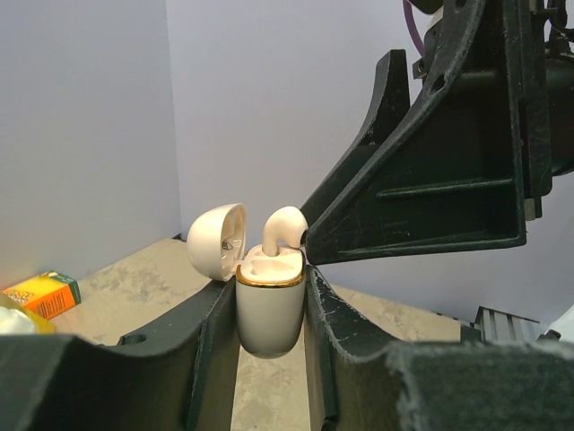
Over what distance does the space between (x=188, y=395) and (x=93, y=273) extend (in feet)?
2.52

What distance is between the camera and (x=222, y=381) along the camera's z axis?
9.4 cm

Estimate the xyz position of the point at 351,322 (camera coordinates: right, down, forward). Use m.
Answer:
(0.015, 0.026, 0.087)

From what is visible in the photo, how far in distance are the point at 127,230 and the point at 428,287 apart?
2.160ft

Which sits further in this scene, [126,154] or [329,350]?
[126,154]

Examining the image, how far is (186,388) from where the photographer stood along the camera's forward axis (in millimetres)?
62

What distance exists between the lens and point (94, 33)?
24.59 inches

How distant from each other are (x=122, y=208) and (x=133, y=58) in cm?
31.1

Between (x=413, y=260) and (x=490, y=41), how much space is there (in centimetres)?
61.6

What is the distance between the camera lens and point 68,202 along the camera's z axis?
64.3 cm

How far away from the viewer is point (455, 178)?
0.13 metres

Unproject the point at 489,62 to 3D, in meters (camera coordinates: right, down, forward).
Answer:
(0.072, -0.057, 0.126)

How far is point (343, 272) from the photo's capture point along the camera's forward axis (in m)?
0.77

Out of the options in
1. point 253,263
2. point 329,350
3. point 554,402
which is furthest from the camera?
point 253,263

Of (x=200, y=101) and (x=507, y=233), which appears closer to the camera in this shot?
(x=507, y=233)

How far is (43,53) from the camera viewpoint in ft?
1.83

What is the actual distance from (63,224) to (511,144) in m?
0.72

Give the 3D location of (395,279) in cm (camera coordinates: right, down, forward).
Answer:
(21.2, 12.7, 72.5)

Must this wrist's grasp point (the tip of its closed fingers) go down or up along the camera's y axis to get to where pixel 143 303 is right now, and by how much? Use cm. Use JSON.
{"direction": "down", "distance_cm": 13.0}

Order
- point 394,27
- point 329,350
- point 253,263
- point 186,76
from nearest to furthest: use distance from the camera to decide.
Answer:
point 329,350
point 253,263
point 394,27
point 186,76

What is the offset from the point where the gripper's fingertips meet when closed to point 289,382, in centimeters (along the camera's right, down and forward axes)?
(0.3, 20.4, 33.8)

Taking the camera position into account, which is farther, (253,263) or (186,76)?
(186,76)

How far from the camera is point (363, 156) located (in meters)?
0.18

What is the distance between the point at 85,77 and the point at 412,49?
0.58 metres

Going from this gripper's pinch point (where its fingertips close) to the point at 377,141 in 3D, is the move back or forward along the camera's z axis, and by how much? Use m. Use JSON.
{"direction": "forward", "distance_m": 0.039}

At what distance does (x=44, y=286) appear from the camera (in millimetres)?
583

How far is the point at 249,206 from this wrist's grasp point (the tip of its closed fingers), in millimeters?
685
